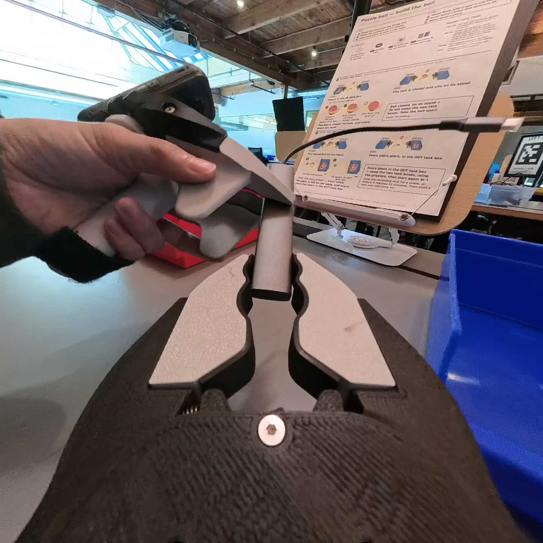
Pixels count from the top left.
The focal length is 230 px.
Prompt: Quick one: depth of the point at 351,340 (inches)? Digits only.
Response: 3.0

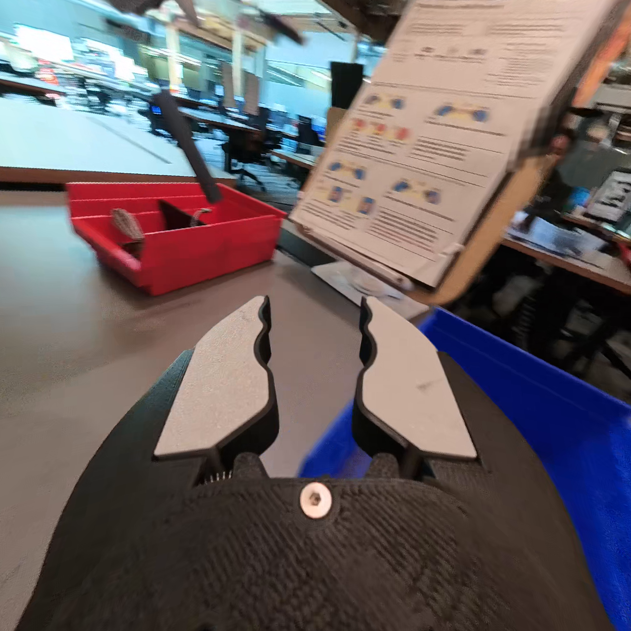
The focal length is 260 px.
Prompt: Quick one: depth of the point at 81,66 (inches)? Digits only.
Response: 169.2

